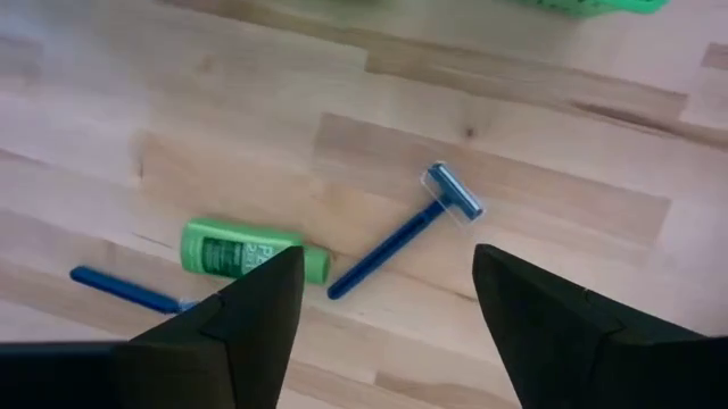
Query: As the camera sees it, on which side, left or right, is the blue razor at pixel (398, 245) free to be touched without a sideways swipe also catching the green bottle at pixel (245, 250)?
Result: right
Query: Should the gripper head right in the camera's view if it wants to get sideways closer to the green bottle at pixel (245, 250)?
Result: no
